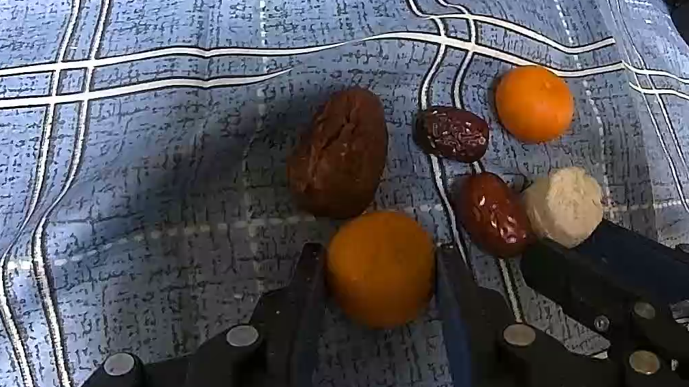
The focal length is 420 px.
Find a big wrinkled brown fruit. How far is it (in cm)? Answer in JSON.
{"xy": [336, 164], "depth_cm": 12.0}
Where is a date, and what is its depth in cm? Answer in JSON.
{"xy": [446, 131], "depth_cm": 14.6}
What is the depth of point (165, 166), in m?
0.11
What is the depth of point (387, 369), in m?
0.12
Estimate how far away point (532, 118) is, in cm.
15.7
